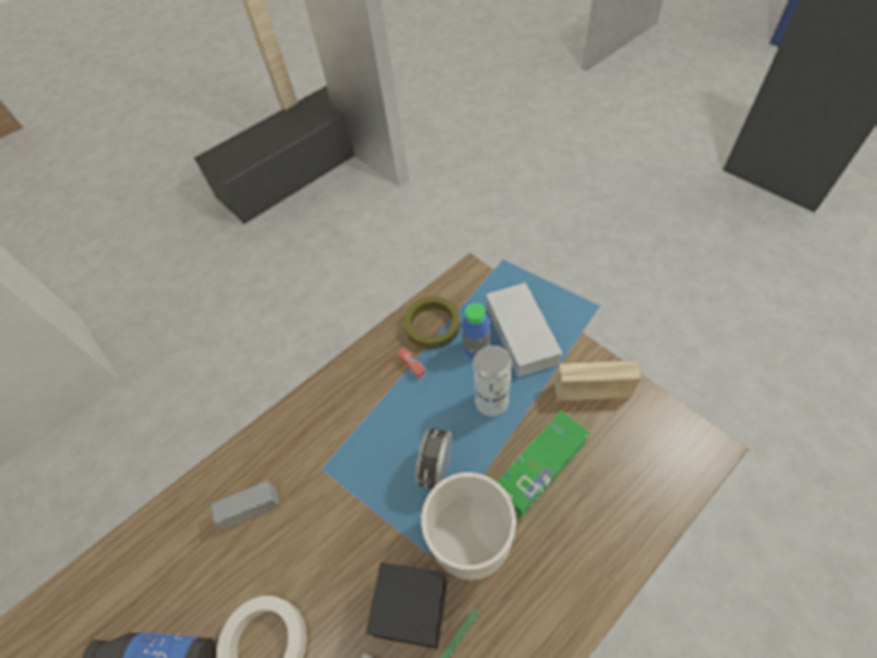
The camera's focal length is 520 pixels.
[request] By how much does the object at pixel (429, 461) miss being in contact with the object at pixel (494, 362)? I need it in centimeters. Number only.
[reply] 7.0
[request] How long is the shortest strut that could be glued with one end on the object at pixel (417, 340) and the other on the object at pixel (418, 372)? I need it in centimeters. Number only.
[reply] 2.2
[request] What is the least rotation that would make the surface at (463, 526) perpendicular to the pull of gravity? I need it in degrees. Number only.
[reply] 0
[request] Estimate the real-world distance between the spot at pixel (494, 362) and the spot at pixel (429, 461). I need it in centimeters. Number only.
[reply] 16.4
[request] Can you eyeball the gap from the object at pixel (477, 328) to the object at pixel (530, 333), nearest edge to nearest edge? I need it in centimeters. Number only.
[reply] 2.3
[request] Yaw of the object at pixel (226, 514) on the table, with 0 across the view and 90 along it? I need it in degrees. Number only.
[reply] 22
